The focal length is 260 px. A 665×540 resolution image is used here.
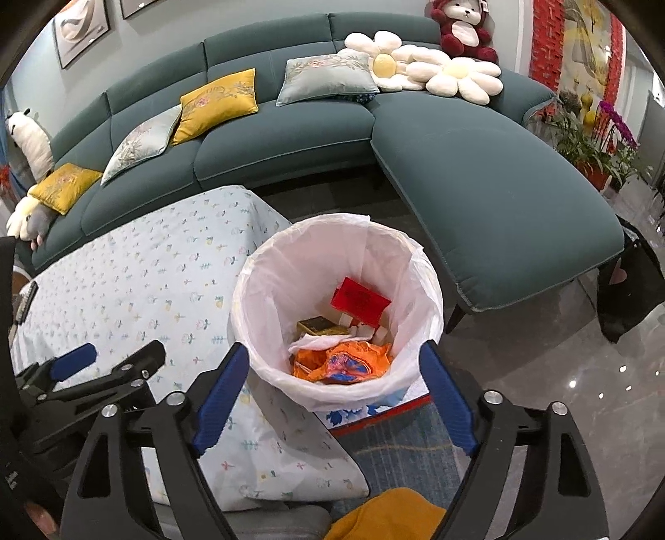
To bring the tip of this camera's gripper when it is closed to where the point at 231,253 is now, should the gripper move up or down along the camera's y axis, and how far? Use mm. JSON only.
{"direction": "up", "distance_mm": 77}

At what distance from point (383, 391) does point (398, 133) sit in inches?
29.97

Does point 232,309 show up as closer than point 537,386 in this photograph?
Yes

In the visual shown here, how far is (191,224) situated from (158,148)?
2.508 ft

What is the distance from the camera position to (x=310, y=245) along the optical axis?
1.263ft

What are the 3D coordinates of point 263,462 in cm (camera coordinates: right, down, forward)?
(-7.5, 19.6, 21.7)

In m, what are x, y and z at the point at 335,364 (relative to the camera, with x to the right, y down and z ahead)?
(0.001, 0.122, 0.356)

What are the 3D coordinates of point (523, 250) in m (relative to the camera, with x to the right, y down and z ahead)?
(0.383, -0.058, 0.419)

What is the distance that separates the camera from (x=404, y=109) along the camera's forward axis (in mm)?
802

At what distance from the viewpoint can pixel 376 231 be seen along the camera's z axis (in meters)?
0.358

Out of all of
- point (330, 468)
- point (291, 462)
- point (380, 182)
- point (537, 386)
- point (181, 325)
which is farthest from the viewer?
point (380, 182)

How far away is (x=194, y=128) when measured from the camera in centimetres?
86.0

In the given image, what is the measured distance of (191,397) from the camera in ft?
0.237

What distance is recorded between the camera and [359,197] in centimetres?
112.9

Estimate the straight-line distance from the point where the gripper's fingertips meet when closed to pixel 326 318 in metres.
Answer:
0.356

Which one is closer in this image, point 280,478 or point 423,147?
point 280,478

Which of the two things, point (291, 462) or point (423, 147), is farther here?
point (423, 147)

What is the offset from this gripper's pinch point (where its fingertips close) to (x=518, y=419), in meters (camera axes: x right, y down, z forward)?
(0.061, 0.010, -0.069)

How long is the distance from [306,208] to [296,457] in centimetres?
101.1

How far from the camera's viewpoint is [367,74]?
33.39 inches

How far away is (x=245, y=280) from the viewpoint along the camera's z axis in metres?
0.310

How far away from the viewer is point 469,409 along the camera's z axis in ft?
0.223

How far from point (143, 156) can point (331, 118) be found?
2.738 feet

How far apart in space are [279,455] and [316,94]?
3.783 feet

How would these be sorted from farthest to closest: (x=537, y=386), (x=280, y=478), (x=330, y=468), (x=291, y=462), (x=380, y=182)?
(x=380, y=182) → (x=537, y=386) → (x=330, y=468) → (x=291, y=462) → (x=280, y=478)

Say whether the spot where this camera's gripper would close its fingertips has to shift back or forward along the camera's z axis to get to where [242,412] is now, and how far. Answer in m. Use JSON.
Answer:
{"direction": "forward", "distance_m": 0.115}

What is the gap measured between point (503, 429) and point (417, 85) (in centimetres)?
142.5
